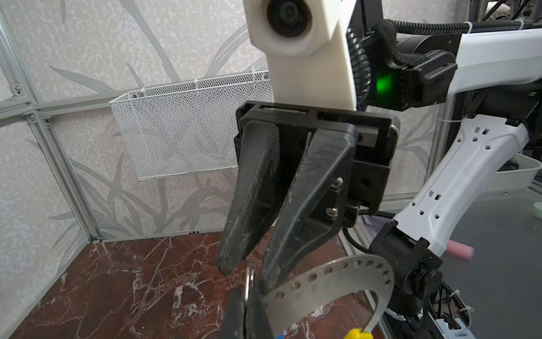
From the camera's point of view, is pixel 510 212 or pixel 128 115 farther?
pixel 510 212

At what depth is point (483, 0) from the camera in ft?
1.68

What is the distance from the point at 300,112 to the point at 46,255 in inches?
29.99

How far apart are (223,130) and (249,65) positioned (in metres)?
0.16

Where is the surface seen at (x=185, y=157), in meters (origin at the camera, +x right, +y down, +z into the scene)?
(-0.215, -0.027, 0.569)

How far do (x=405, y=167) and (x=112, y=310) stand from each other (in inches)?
31.22

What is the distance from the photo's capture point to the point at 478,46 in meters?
0.26

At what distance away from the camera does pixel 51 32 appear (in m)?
0.49

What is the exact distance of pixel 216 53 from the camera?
1.776 ft

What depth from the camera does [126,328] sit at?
42.7 cm

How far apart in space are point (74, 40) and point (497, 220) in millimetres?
1068

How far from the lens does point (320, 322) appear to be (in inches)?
16.85

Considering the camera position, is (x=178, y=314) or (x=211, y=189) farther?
(x=211, y=189)

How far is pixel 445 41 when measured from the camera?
0.23m

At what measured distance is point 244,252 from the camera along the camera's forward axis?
11.5cm

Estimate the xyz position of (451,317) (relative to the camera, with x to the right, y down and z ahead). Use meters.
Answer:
(0.295, 0.229, 0.427)

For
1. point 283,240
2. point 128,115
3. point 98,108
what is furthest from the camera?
point 98,108
